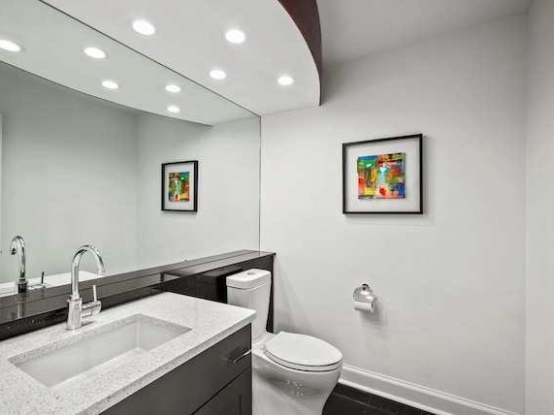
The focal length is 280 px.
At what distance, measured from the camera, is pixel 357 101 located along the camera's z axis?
2.25 m

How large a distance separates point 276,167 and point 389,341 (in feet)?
5.43

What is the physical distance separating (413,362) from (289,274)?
1.09 m

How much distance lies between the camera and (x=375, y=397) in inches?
83.5

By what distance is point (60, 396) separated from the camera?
69cm

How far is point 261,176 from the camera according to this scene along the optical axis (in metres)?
2.66

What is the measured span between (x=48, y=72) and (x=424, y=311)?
2.63 metres

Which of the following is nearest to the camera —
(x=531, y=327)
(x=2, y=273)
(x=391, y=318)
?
(x=2, y=273)

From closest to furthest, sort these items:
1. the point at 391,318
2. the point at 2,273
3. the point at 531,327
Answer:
the point at 2,273 → the point at 531,327 → the point at 391,318

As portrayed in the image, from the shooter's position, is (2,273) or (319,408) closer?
(2,273)

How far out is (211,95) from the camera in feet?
7.22

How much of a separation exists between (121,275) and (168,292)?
28 cm

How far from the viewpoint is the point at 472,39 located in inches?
75.3

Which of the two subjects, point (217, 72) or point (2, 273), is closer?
point (2, 273)

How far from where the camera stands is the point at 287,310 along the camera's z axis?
2508 mm

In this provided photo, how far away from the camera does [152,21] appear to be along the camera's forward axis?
130 cm

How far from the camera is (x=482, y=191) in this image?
188 centimetres

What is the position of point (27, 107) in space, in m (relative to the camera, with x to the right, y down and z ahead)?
(-1.08, -0.43, 1.19)

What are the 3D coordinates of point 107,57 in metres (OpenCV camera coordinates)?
(-0.95, -0.83, 1.55)

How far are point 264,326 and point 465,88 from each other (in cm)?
214

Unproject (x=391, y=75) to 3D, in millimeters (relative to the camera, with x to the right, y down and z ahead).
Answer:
(846, -985, 2152)

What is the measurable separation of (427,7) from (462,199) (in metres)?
1.20

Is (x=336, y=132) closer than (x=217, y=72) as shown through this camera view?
No
